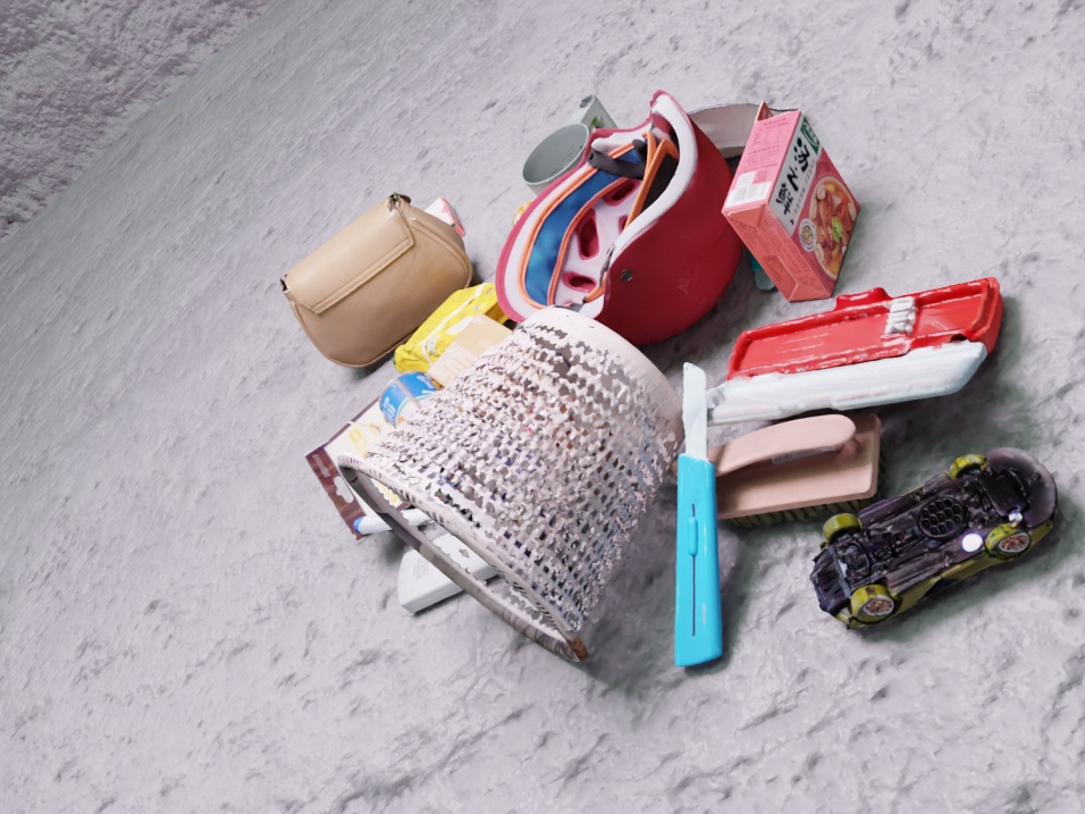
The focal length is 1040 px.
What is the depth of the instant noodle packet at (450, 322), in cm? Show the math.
Edge pixels: (394, 361), (496, 297)
Actual size parallel to the image plane ~ 12.7 cm
Size in the image = sqrt((496 - 394)**2 + (361 - 297)**2) = 120 px
Distance = focal length * actual size / size in the image = 1040 * 12.7 / 120 = 110.1 cm
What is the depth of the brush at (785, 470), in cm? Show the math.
Edge pixels: (715, 481), (880, 458)
Actual size parallel to the image plane ~ 11.6 cm
Size in the image = sqrt((880 - 715)**2 + (481 - 458)**2) = 167 px
Distance = focal length * actual size / size in the image = 1040 * 11.6 / 167 = 72.2 cm
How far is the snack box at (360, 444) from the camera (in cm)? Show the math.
Edge pixels: (372, 399), (430, 523)
Actual size parallel to the image plane ~ 13.0 cm
Size in the image = sqrt((430 - 372)**2 + (523 - 399)**2) = 137 px
Distance = focal length * actual size / size in the image = 1040 * 13.0 / 137 = 98.7 cm
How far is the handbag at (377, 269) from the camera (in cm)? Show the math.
Edge pixels: (304, 331), (456, 217)
Actual size parallel to the image plane ~ 21.5 cm
Size in the image = sqrt((456 - 304)**2 + (331 - 217)**2) = 190 px
Distance = focal length * actual size / size in the image = 1040 * 21.5 / 190 = 117.7 cm
